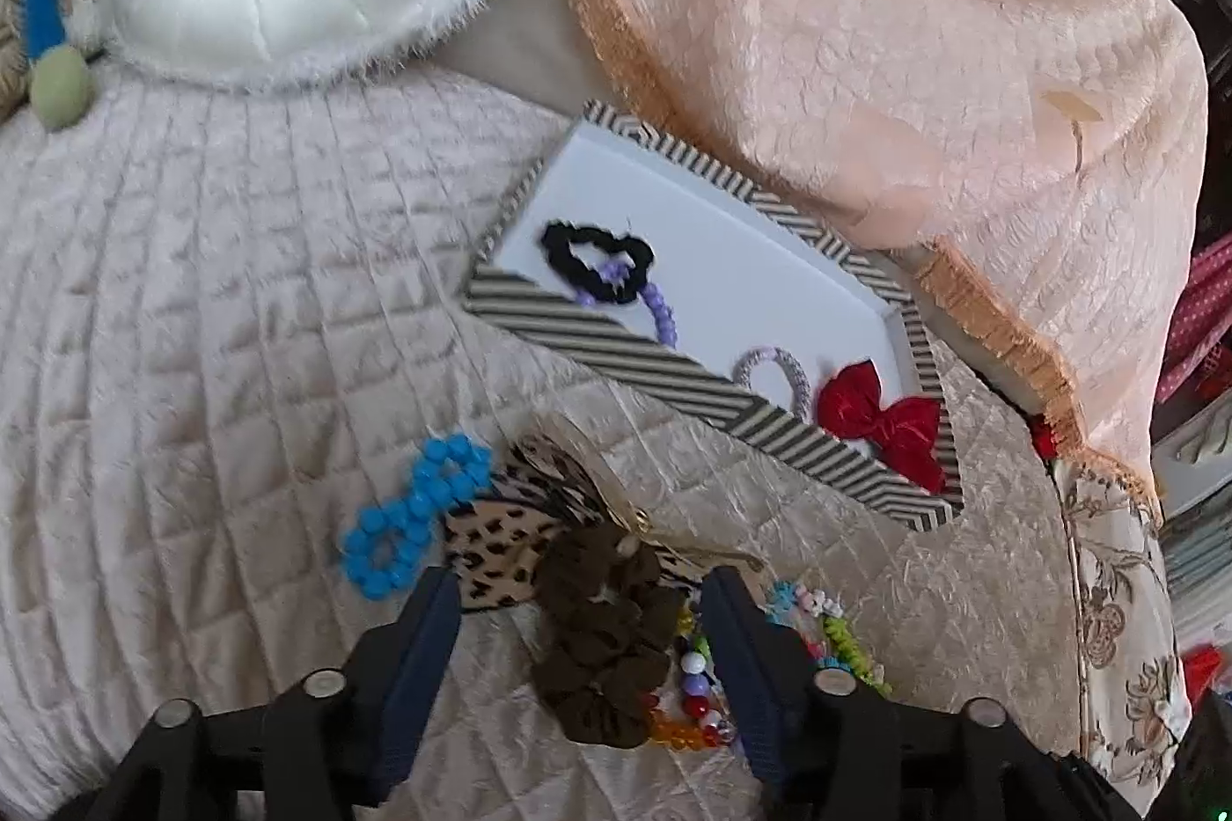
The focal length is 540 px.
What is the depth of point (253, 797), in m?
0.125
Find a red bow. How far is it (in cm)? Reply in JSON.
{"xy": [848, 409], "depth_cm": 32.0}
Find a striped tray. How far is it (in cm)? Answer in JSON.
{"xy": [502, 298], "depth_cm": 24.3}
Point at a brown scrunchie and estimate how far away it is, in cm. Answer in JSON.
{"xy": [609, 656], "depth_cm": 17.2}
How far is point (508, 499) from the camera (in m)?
0.210
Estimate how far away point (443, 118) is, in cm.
34.6
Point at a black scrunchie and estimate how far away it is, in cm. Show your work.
Pixel: (561, 235)
Opposite edges: (543, 250), (648, 277)
Span in pixels = sqrt((648 - 543)^2 + (277 - 250)^2) = 108 px
Real span ≈ 6.0 cm
Depth = focal length * real span / span in pixels = 540 * 6.0 / 108 = 30.0 cm
